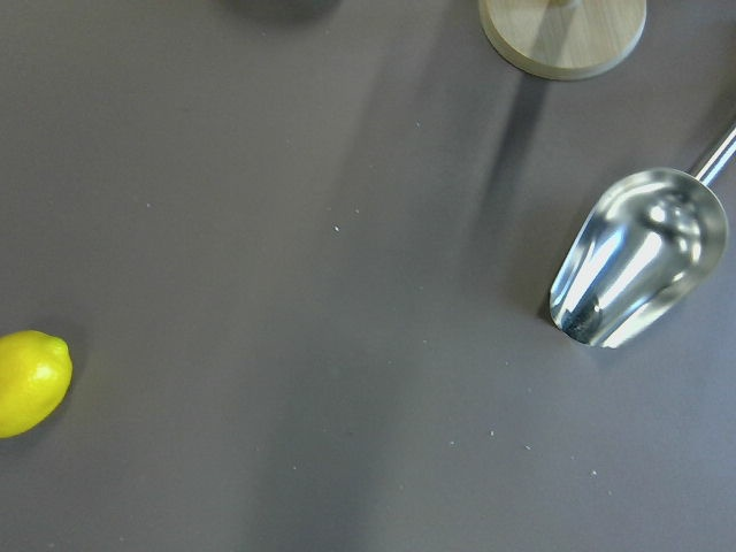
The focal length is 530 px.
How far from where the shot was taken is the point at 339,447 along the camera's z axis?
41.7 centimetres

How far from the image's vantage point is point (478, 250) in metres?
0.447

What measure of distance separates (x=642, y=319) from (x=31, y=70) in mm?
581

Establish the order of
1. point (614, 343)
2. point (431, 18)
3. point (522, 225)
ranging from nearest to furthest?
point (614, 343)
point (522, 225)
point (431, 18)

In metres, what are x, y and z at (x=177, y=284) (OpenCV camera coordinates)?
(-0.163, 0.009, 0.451)

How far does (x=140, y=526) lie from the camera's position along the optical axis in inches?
16.15

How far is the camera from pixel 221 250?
17.94 inches

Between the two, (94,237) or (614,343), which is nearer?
(614,343)

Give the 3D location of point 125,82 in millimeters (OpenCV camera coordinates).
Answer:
(-226, -178, 493)

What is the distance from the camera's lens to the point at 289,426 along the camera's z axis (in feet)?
1.385

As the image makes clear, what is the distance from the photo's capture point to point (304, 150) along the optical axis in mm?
472

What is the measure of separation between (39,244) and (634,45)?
55.6 cm

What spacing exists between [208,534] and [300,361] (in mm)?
147

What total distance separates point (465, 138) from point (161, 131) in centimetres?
27.3

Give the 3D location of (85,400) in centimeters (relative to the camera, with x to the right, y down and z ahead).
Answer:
(-23.1, 10.3, 43.3)

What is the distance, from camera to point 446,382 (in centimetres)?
42.5

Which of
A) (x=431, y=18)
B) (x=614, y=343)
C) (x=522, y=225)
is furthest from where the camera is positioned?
(x=431, y=18)

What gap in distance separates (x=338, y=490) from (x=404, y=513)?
53mm

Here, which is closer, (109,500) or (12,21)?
(109,500)

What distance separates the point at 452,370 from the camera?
426mm

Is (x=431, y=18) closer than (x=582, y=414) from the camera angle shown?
No

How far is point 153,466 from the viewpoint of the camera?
420mm

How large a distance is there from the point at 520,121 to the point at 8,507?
529 millimetres
